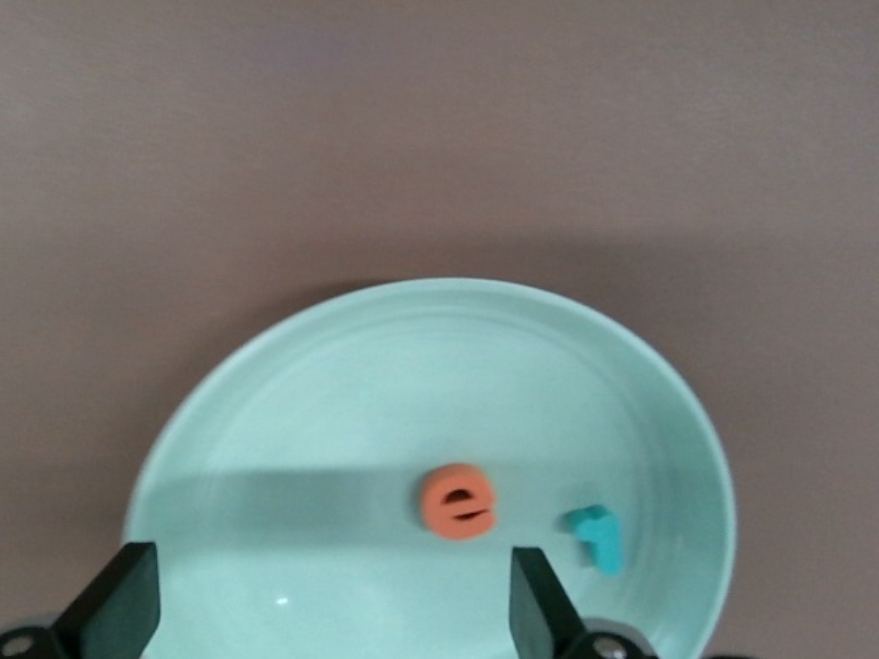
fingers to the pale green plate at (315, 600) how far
0.070 meters.

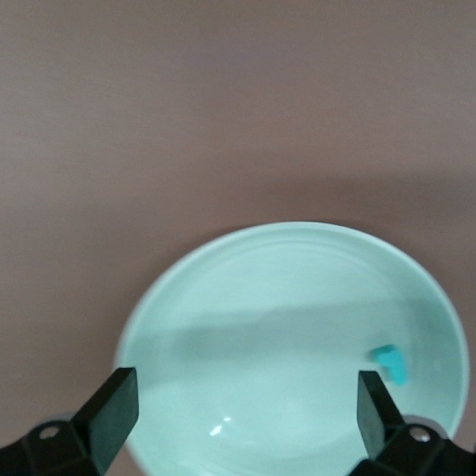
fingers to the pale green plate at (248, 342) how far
0.069 meters.

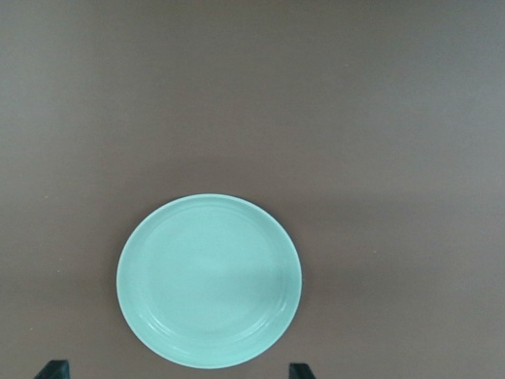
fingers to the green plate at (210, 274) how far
0.262 meters.

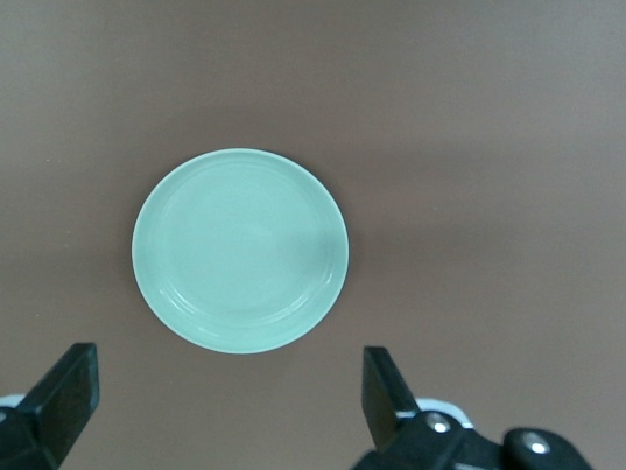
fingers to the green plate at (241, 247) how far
0.273 meters.

